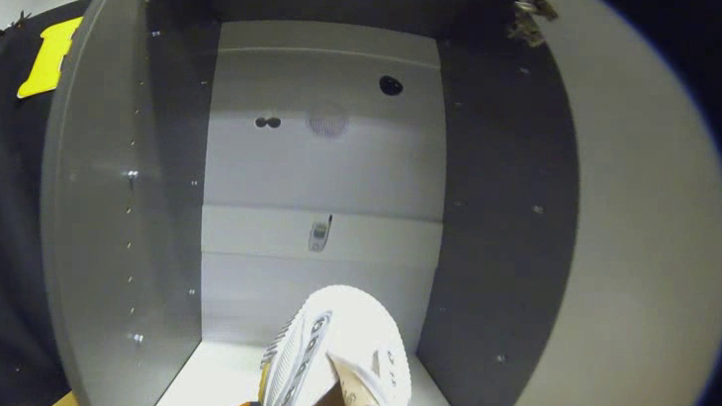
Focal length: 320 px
How far into the scene is the open shoe cabinet seen at [320, 155], counting from the camera in m?
Answer:
about 0.443 meters
How far into the scene is the spot at pixel [446, 366], counting from the camera in m?
Answer:
about 0.361 meters
How far into the scene is the spot at pixel [295, 78], counting from the camera in m?
Answer:
about 0.439 meters
How far into the scene is the spot at pixel [1, 297], counting from the camera in m?
Answer:
about 0.339 meters
How far into the scene is the spot at pixel [263, 39], counting from the camera in m?
Answer:
about 0.431 meters
How far into the scene is the spot at pixel [470, 362], counting from the camera in m?
Answer:
about 0.314 meters
How far off is the spot at pixel [306, 179] from whoever took this picture in m?
Answer:
about 0.438 meters
Can you tell if the spot at pixel [125, 206] is more than 0.1 meters away from the camera? (yes/no)
Answer:
yes
